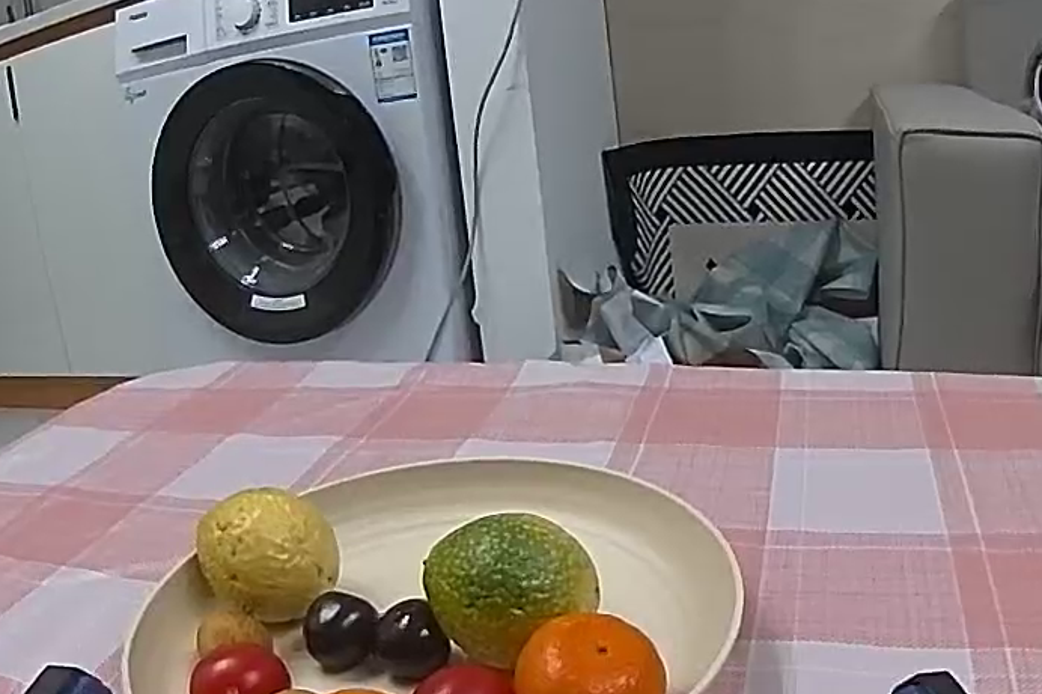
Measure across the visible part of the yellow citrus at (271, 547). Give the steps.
True size: about 4.6 cm
Endpoints: (220, 603), (311, 504)
Size in the image = sqrt((311 - 220)^2 + (603 - 504)^2) = 134 px
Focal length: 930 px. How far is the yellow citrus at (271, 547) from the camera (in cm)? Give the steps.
Depth = focal length * true size / size in the image = 930 * 4.6 / 134 = 31.9 cm
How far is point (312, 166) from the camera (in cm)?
155.3
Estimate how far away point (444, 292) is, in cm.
143.9
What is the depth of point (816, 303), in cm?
166.0
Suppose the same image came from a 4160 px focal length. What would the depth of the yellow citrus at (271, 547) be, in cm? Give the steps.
Depth = focal length * true size / size in the image = 4160 * 4.6 / 134 = 142.8 cm
